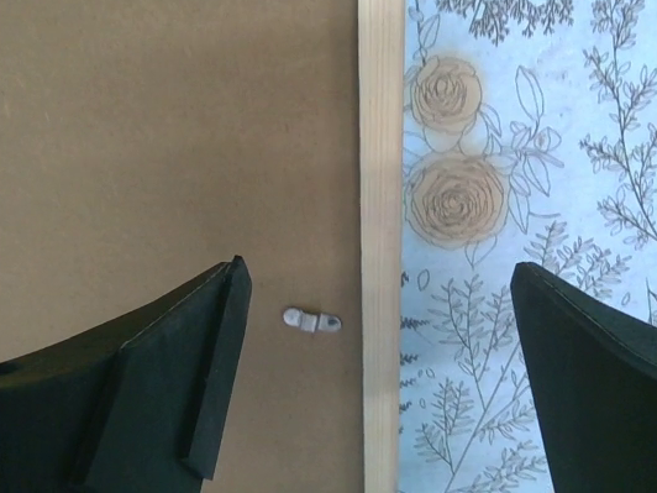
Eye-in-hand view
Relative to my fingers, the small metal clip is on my left.
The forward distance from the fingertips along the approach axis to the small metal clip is 19 mm.
